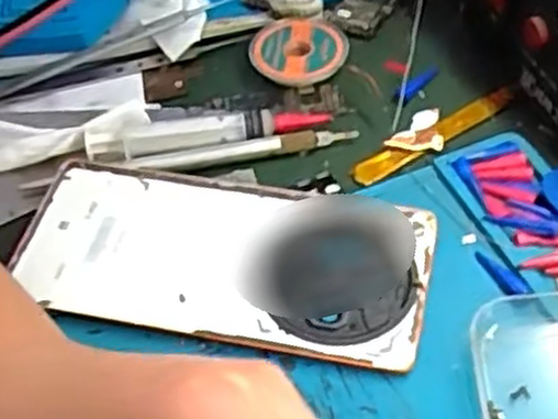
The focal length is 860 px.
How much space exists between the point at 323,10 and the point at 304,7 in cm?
1.2

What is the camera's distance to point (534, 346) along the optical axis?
0.978 feet

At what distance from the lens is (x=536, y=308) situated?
30.5 cm

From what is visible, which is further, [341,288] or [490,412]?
[341,288]

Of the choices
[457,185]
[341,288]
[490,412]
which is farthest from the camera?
[457,185]

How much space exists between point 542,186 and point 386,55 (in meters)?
0.113

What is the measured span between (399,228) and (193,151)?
0.330 ft

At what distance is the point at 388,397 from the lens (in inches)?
11.58

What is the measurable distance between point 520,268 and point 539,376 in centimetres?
4.6

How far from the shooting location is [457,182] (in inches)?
13.82

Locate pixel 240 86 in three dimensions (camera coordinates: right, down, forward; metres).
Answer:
(-0.018, -0.058, 0.405)

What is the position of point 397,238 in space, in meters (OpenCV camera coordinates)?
(0.045, 0.011, 0.330)

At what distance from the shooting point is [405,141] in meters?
0.376

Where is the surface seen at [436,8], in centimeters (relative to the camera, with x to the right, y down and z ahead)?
(7.6, -9.6, 41.6)

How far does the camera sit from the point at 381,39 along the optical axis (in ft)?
1.395

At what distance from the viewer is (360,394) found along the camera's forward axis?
29.6 cm

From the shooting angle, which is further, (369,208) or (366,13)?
(366,13)

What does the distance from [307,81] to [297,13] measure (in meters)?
0.044

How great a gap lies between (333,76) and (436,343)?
14.6 centimetres

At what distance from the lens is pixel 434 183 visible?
35.6 centimetres

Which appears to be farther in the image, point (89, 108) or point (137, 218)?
point (89, 108)

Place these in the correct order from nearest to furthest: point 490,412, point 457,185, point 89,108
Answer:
1. point 490,412
2. point 457,185
3. point 89,108

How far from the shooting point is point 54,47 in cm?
42.2
